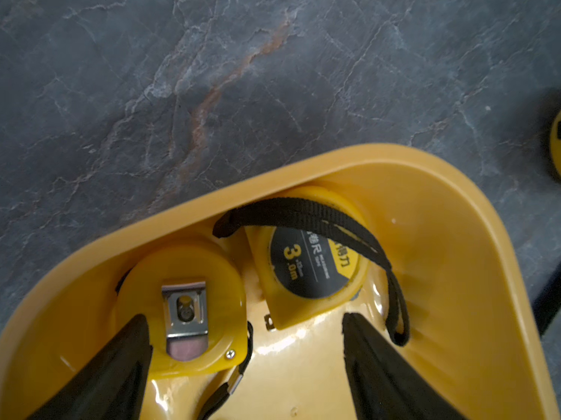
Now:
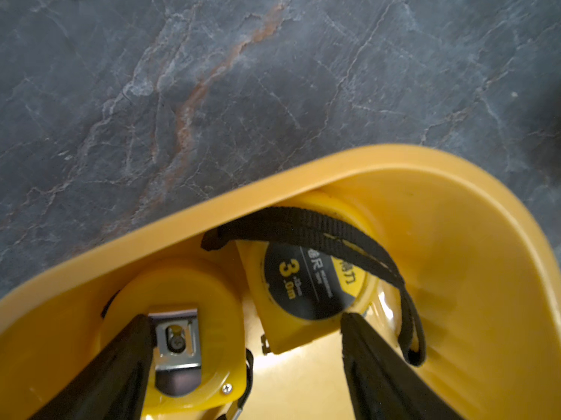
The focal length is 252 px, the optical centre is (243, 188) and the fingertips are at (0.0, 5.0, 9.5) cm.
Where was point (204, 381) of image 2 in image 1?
[210, 346]
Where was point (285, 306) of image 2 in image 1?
[288, 285]
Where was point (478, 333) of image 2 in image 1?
[452, 310]
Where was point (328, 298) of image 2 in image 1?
[326, 279]
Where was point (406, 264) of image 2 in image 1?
[393, 252]
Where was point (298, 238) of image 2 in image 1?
[301, 223]
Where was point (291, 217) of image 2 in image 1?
[295, 206]
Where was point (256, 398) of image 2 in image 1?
[256, 373]
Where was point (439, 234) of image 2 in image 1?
[419, 223]
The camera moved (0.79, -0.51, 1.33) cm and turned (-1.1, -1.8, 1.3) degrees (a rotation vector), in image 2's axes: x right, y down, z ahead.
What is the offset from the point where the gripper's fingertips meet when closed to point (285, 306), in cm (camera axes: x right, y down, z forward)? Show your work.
Same point in image 1: (288, 285)
Lens distortion: small
Corrected for the turn = (288, 285) rotated by (1.1, 1.8, -1.3) degrees = (298, 279)
Shift in y = 279 - 306 = -27 px
Pixels from centre = 279 - 188 = 91 px
Depth = (focal length · move down - pixels from centre · move ahead) / shift = (252 · (-0.51) - 91 · 1.33) / (-27) = (-128.52 - 121.03) / (-27) = -249.55 / (-27) = 9.2 cm
Right of the camera ≈ 1.6 cm
Down from the camera ≈ 4.1 cm
Offset = (right, down, depth) - fingertips = (1.6, 4.1, 9.2) - (0.0, 5.0, 9.5) = (1.6, -0.9, -0.3) cm
Would closing now pinch that exact spot? yes
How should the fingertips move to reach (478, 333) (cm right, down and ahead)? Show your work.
Same point in image 1: (452, 310)
Lens distortion: small
Corrected for the turn = (452, 310) rotated by (1.1, 1.8, -1.3) degrees = (466, 302)
Shift in y = 302 - 333 = -31 px
Pixels from centre = 302 - 188 = 114 px
Depth = (focal length · move down - pixels from centre · move ahead) / shift = (252 · (-0.51) - 114 · 1.33) / (-31) = (-128.52 - 151.62) / (-31) = -280.14 / (-31) = 9.0 cm
Right of the camera ≈ 8.4 cm
Down from the camera ≈ 4.9 cm
Offset = (right, down, depth) - fingertips = (8.4, 4.9, 9.0) - (0.0, 5.0, 9.5) = (8.4, -0.1, -0.5) cm
Would closing now pinch that exact spot? no
